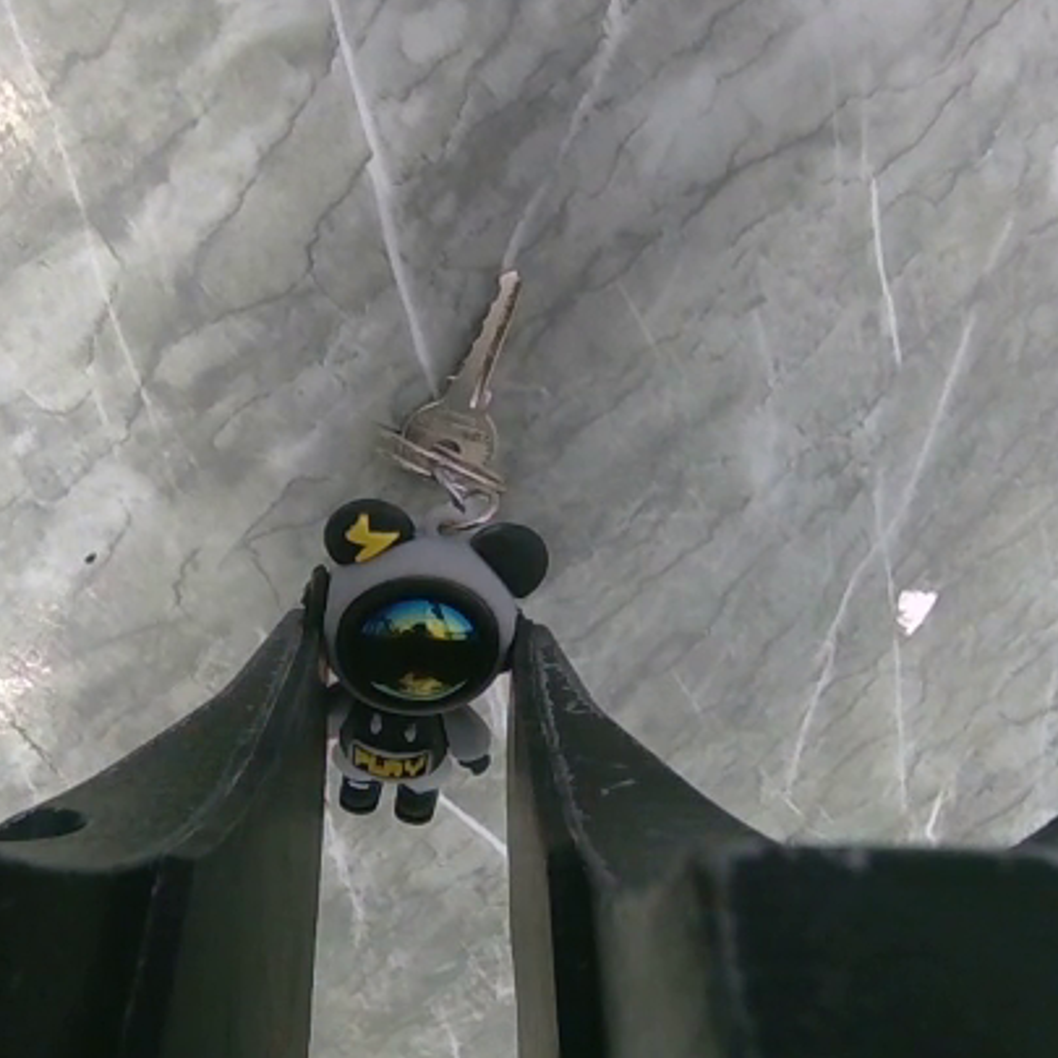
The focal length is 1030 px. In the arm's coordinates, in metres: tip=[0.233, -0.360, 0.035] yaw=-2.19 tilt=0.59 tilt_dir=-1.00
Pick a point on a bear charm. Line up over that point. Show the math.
Bear charm: at (414, 672)
Spot straight below the gripper: (431, 642)
Error right in the image ≈ -0.006 m
Error up in the image ≈ 0.003 m
Image right, in the arm's axes = (cos(yaw), sin(yaw)) = (cos(-2.19), sin(-2.19)) = (-0.580, -0.814)
Image up, in the arm's axes = (-sin(yaw), cos(yaw)) = (0.814, -0.580)
Move = error right · image right + error up · image up = -0.006 · (-0.580, -0.814) + 0.003 · (0.814, -0.580) = (0.006, 0.003) m
Goal = tip + move = (0.233, -0.360) + (0.006, 0.003) = (0.239, -0.357) m
Length of the move = √(0.006² + 0.003²) = 0.007 m
Already lined up (within 0.02 m)? 0.007 < 0.02, so yes
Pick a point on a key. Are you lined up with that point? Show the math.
Key: at (471, 380)
Spot straight below the gripper: (431, 642)
Error right in the image ≈ 0.010 m
Error up in the image ≈ 0.034 m
Image right, in the arm's axes = (cos(yaw), sin(yaw)) = (cos(-2.19), sin(-2.19)) = (-0.580, -0.814)
Image up, in the arm's axes = (-sin(yaw), cos(yaw)) = (0.814, -0.580)
Move = error right · image right + error up · image up = 0.010 · (-0.580, -0.814) + 0.034 · (0.814, -0.580) = (0.022, -0.028) m
Goal = tip + move = (0.233, -0.360) + (0.022, -0.028) = (0.255, -0.388) m
Length of the move = √(0.022² + (-0.028)²) = 0.036 m
Lined up (within 0.02 m)? 0.036 ≥ 0.02, so no
